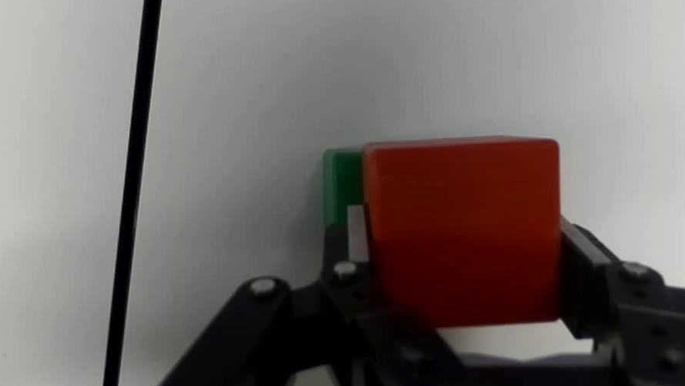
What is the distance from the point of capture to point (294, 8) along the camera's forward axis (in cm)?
23.5

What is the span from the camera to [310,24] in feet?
0.777

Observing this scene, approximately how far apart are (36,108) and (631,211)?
0.284m

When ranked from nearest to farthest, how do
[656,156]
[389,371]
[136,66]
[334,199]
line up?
[389,371] → [334,199] → [136,66] → [656,156]

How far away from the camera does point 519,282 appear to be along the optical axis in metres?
0.146

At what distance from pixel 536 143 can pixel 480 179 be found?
0.018 metres

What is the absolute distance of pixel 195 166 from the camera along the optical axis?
239 millimetres

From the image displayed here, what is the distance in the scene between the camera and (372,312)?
104 millimetres

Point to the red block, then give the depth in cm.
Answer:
(465, 206), 14.3 cm

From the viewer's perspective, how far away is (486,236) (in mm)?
144

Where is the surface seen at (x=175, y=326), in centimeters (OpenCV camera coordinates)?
(-7.7, 6.2, 24.7)

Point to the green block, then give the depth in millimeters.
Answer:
[342,183], 196 millimeters

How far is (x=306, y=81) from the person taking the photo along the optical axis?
0.239 metres

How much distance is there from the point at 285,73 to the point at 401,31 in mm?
57

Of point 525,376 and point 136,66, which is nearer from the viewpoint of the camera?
point 525,376

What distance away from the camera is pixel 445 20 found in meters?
0.242

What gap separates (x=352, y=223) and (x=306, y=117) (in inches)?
3.81

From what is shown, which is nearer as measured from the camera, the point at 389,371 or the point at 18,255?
the point at 389,371

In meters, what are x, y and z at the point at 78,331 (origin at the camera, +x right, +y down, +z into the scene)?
(-0.121, 0.063, 0.244)
